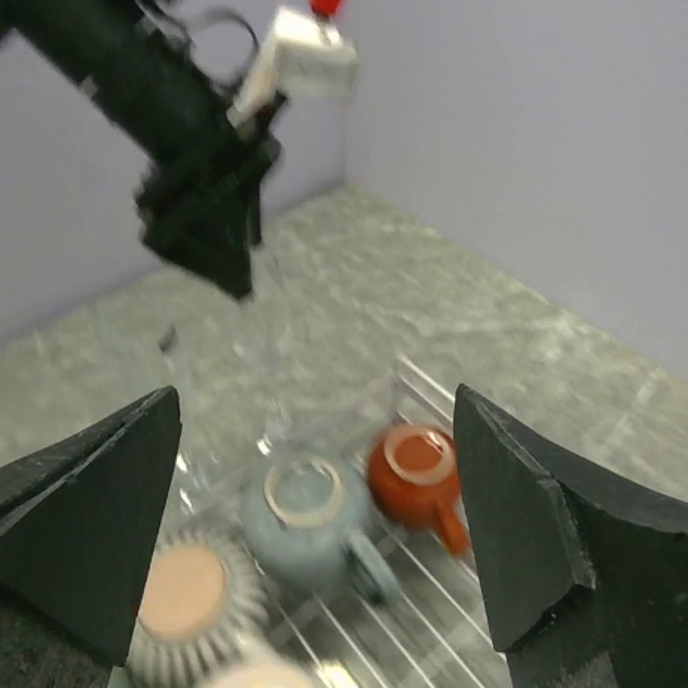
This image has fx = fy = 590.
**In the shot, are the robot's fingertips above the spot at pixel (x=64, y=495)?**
Yes

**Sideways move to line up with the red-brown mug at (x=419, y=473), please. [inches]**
Right: 2.8 in

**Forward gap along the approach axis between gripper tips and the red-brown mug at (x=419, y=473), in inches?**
4.7 in

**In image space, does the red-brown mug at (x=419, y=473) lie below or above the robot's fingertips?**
Below

